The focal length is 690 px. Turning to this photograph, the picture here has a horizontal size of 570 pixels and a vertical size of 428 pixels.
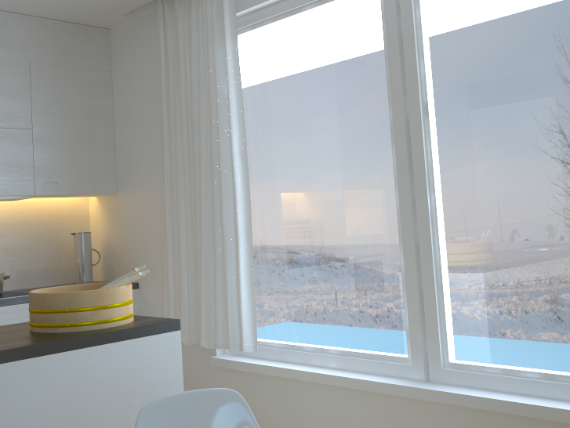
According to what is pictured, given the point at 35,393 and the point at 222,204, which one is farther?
the point at 222,204

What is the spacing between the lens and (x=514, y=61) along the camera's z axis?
2811mm

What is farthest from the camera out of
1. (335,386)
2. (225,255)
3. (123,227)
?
(123,227)

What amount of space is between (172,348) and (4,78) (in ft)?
8.11

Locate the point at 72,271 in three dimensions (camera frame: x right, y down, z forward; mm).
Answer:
(-1498, 406, 4863)

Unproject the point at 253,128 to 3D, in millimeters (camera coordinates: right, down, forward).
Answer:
(-177, -479, 3885)

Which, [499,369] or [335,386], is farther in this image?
[335,386]

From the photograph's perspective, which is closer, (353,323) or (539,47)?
(539,47)

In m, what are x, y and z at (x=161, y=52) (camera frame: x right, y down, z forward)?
(-0.76, -0.99, 4.19)

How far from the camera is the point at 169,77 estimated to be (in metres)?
4.16

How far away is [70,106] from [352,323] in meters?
2.37

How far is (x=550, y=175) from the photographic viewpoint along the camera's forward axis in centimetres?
274

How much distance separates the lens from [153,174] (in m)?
4.41

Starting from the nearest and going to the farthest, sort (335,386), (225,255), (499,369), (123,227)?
1. (499,369)
2. (335,386)
3. (225,255)
4. (123,227)

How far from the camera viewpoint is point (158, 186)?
4.37 metres

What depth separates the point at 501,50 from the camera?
2.85 m

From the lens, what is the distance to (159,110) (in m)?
4.34

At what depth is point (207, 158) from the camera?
3.90 meters

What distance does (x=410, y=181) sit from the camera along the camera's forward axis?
3.15 meters

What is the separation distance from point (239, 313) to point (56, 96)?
191 cm

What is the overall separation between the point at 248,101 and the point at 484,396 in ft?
6.56

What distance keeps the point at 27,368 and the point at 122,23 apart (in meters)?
3.05

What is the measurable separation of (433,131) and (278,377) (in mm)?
1525
